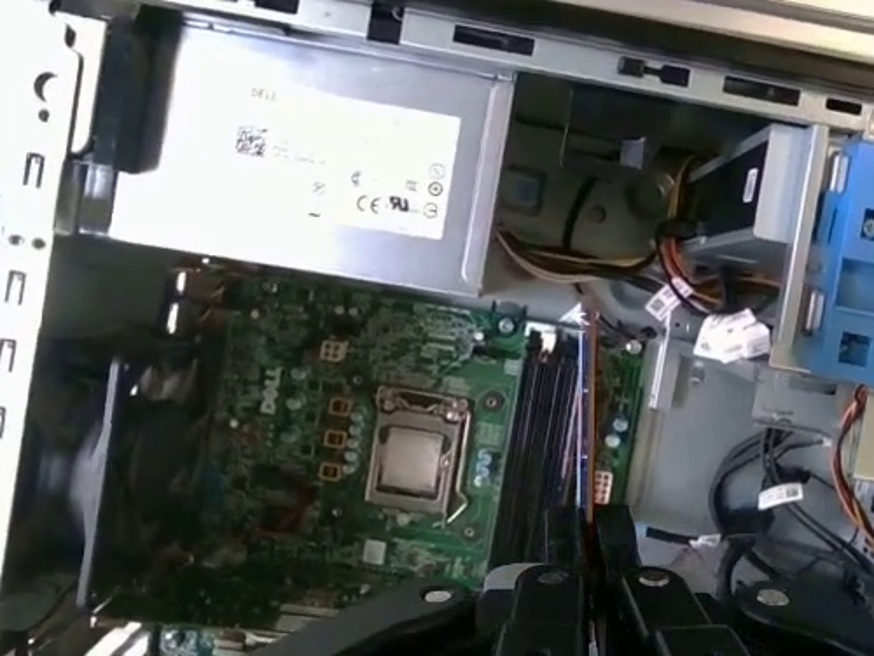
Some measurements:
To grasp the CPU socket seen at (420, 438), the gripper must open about 51 millimetres.
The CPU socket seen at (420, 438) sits 380 millimetres from the camera.
